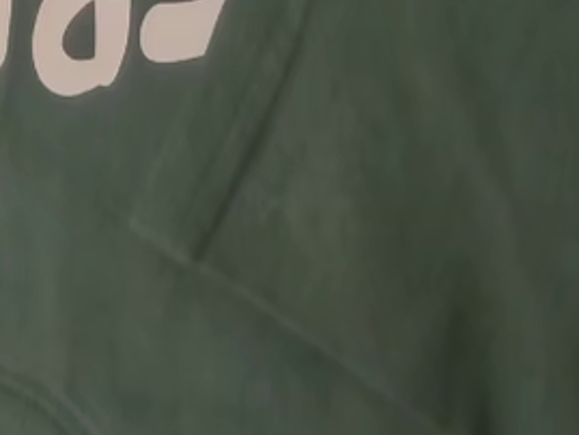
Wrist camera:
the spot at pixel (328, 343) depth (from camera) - 10 in.
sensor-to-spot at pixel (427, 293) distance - 9 in.
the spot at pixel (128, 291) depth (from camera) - 11 in.
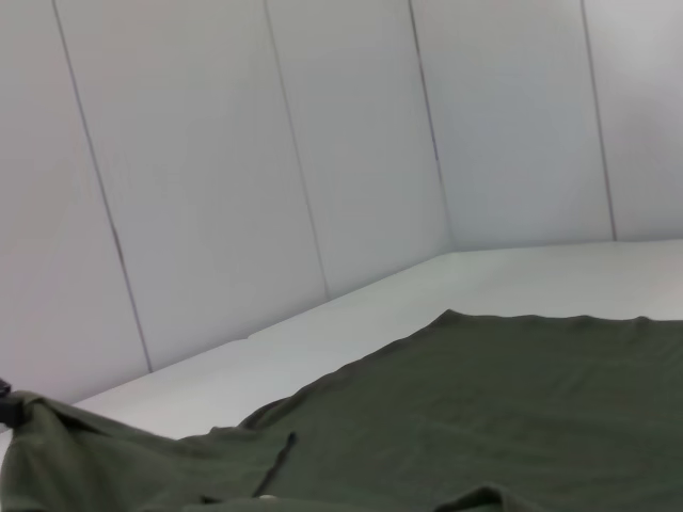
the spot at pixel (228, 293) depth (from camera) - 44 in.
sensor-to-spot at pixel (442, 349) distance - 31 in.
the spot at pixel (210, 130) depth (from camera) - 44 in.
